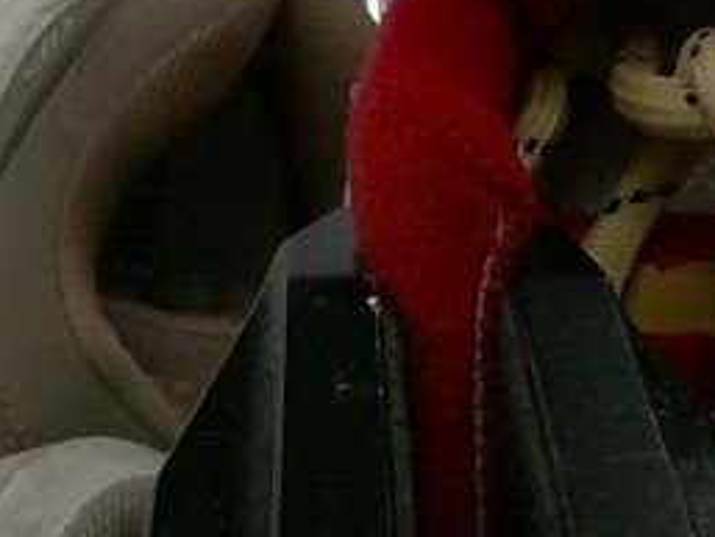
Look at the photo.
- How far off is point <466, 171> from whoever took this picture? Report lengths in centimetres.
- Roughly 7.6 centimetres.
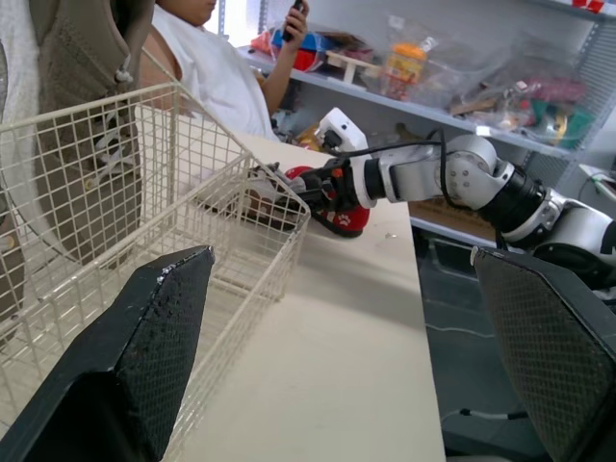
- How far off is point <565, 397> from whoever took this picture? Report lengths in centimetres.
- Roughly 6.6 centimetres.
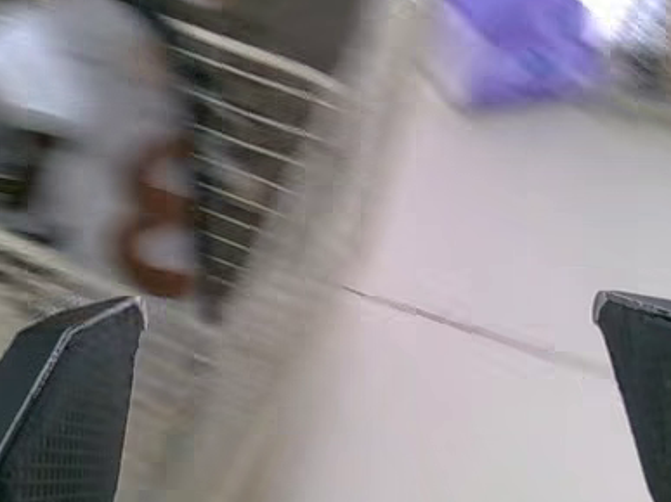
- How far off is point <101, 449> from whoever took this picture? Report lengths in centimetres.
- Roughly 8.3 centimetres.
